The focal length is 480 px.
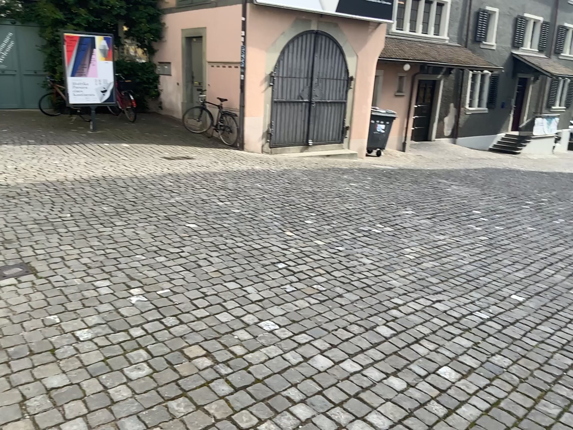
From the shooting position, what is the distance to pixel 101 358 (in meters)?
2.33

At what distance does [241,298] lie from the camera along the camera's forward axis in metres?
3.14

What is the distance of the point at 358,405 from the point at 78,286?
75.7 inches

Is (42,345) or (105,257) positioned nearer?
(42,345)

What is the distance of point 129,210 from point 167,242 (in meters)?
1.07

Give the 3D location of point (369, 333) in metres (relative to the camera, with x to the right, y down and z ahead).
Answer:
(0.52, 0.71, 2.85)

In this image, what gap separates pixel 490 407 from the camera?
228 centimetres

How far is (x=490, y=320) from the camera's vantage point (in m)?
3.20

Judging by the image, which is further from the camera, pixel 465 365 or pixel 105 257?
pixel 105 257

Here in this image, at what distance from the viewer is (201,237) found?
168 inches

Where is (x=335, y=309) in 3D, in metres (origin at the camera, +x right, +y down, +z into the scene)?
(0.35, 0.61, 3.13)

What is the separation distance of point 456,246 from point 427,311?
1901 mm

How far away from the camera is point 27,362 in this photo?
2240mm

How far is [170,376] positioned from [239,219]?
283 cm

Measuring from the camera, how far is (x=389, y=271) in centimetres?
395

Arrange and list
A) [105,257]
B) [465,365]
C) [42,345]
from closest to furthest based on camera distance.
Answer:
[42,345]
[465,365]
[105,257]

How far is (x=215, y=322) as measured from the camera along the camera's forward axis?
2.78 m

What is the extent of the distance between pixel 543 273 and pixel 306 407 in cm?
322

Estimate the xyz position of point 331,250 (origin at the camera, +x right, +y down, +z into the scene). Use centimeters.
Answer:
(45, 32, 430)

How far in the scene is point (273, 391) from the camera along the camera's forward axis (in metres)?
2.23

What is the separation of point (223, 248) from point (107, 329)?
156cm

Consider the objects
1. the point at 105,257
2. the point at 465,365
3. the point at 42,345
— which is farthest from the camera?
the point at 105,257
